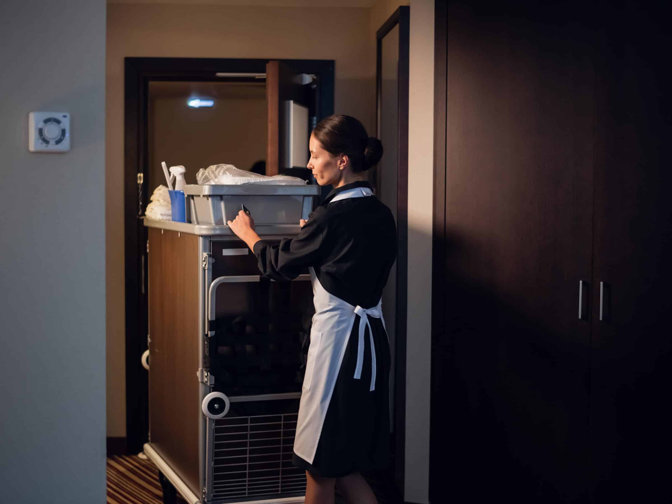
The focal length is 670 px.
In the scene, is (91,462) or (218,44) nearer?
(91,462)

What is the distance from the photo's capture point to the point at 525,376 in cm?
225

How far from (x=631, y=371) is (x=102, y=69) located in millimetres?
1691

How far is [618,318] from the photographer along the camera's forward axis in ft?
6.43

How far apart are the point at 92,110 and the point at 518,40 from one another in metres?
1.40

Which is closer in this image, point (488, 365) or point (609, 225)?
point (609, 225)

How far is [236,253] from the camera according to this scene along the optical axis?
2.17 metres

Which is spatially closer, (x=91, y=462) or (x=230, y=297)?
(x=91, y=462)

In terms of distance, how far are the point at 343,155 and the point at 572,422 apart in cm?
109

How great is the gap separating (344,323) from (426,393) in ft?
2.97

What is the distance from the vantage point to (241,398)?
2.20m

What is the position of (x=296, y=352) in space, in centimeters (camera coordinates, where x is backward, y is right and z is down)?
(-224, -13, 34)

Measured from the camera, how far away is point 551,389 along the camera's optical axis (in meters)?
2.15

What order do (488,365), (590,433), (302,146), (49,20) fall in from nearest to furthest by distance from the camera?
(49,20)
(590,433)
(488,365)
(302,146)

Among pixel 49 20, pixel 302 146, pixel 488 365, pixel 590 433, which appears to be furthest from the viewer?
pixel 302 146

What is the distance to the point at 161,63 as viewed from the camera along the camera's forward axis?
3289 millimetres

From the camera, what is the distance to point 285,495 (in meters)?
2.30

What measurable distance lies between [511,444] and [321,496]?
721 millimetres

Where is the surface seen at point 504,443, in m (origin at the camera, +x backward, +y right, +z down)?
(-2.34, 0.59, 0.67)

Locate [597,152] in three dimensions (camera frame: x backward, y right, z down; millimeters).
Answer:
(-2003, 781, -296)

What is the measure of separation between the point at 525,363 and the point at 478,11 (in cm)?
126

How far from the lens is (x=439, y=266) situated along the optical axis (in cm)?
261

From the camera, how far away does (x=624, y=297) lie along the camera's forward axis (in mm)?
1951
